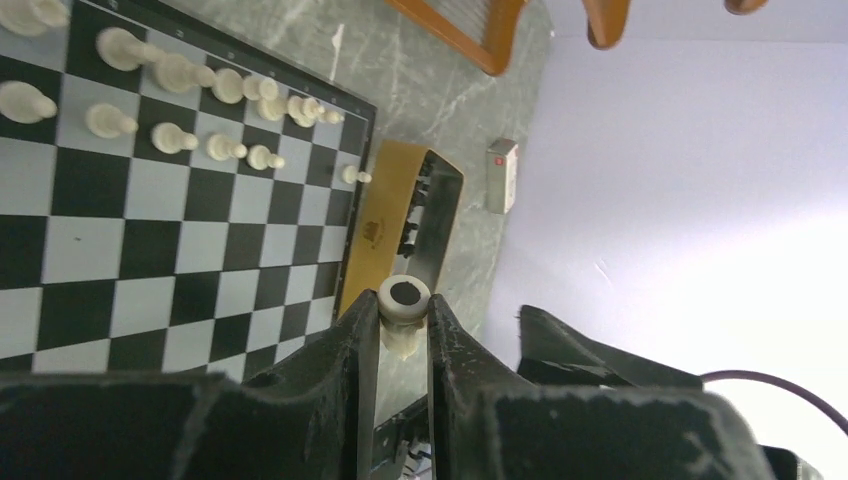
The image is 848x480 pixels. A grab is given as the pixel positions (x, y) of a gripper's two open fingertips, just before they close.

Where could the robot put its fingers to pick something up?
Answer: [[79, 122], [144, 117]]

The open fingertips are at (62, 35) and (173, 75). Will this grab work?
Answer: No

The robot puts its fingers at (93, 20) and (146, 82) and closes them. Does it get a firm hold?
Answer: Yes

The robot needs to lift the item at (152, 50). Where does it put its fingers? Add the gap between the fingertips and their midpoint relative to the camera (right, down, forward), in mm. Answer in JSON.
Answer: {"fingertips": [[114, 5], [131, 91]], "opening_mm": 36, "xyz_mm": [-138, -89, 196]}

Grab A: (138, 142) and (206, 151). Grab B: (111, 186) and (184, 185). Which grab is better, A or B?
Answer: A

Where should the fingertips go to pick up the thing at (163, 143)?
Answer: [[164, 165], [172, 108]]

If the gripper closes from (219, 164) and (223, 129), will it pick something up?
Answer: Yes

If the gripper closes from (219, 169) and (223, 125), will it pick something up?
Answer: Yes

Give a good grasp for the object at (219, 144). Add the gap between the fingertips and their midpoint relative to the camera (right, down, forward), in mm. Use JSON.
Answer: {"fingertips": [[216, 172], [224, 120]], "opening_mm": 31, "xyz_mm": [-119, -56, 252]}

